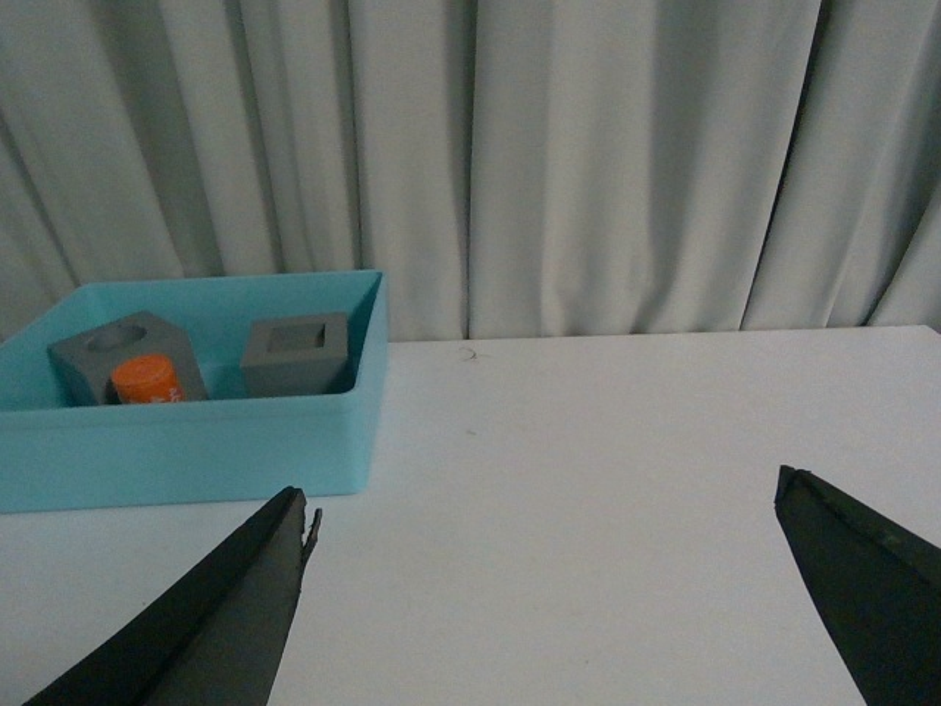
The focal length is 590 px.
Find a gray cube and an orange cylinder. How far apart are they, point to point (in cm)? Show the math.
Gray cube: at (296, 356), depth ≈ 49.8 cm
Orange cylinder: at (144, 378), depth ≈ 47.2 cm
Difference in the image plane ≈ 11.7 cm
Depth difference = 49.8 − 47.2 = 2.6 cm
Straight-line distance = √(difference in the image plane² + depth difference²) = √(11.7² + 2.6²) = 12.0 cm
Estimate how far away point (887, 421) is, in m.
0.54
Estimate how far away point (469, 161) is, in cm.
58.8
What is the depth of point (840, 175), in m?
0.57
